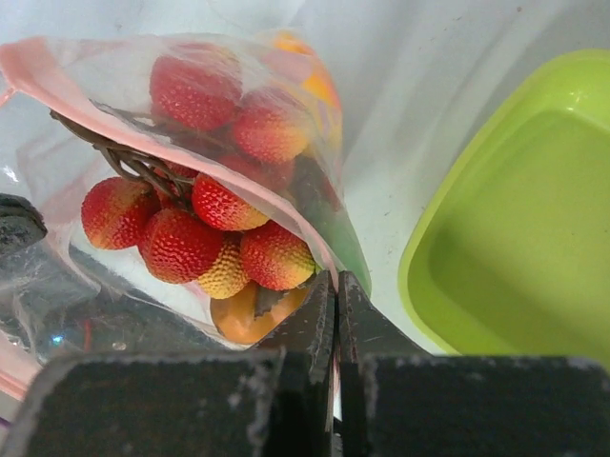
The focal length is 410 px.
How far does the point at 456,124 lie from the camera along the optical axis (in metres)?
0.397

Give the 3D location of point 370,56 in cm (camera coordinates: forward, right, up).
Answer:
(40.7, 6.6, 17.3)

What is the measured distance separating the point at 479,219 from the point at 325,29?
0.247 m

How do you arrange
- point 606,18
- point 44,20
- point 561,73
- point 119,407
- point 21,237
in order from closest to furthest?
point 119,407 < point 21,237 < point 561,73 < point 606,18 < point 44,20

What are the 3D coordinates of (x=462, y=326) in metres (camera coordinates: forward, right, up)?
(0.390, 0.155, -0.096)

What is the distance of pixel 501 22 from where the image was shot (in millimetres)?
382

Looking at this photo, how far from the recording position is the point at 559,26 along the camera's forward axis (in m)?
0.373

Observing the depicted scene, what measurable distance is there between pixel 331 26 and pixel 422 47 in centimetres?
9.4

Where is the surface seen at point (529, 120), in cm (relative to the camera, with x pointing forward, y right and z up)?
(37.7, 21.7, 10.5)

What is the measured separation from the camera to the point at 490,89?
389 millimetres

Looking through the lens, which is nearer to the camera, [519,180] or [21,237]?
[21,237]

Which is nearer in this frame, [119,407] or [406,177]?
[119,407]

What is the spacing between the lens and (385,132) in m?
0.411

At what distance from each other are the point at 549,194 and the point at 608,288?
0.111 metres

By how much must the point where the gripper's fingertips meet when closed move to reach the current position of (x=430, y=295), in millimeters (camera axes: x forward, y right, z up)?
(244, 111, -48)

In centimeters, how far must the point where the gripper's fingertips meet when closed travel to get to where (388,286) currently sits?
28.8

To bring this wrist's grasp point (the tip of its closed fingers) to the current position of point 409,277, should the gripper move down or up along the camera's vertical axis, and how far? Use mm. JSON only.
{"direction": "down", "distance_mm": 25}

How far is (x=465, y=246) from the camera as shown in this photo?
40.2 centimetres

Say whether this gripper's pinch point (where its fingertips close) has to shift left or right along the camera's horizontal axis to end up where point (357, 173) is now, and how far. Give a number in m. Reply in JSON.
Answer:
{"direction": "right", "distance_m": 0.043}

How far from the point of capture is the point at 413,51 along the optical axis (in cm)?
39.9

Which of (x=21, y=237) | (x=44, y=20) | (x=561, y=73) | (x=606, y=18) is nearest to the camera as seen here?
(x=21, y=237)

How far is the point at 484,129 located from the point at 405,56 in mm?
130

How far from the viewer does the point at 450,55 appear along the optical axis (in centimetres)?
39.3

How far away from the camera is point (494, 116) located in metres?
0.318

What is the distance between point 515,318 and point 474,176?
0.492 feet

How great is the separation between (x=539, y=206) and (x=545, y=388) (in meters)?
0.415
